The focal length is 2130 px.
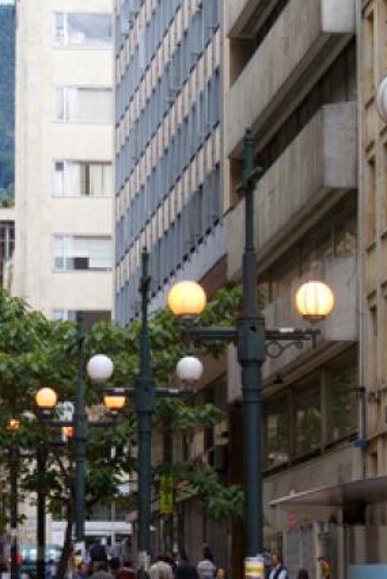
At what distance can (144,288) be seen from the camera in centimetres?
3098

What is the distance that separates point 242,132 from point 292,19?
7277mm

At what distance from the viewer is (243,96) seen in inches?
2265

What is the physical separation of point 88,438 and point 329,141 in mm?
8463

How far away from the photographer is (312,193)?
47.7 m

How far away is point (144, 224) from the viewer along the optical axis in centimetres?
7892

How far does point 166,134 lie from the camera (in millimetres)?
72966

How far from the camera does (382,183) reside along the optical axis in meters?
44.5

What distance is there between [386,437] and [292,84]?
1144 centimetres

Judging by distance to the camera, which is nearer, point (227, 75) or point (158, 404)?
point (158, 404)

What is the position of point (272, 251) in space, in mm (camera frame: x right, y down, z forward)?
(2015, -972, 54698)

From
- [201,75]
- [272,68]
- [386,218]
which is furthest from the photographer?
[201,75]

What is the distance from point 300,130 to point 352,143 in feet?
18.7

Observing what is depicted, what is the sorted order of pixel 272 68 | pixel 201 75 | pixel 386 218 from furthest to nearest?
pixel 201 75, pixel 272 68, pixel 386 218

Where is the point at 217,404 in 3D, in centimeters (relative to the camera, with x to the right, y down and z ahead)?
(74, 351, 6488)

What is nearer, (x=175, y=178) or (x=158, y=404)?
(x=158, y=404)

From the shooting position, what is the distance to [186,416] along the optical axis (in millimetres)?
47403

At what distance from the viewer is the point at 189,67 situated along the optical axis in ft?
221

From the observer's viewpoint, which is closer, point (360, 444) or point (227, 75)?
point (360, 444)

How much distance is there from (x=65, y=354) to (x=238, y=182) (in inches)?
607

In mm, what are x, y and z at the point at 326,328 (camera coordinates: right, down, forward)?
(2918, 864, 46831)

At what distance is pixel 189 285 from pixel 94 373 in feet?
31.2

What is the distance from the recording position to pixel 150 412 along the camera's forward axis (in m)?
32.4
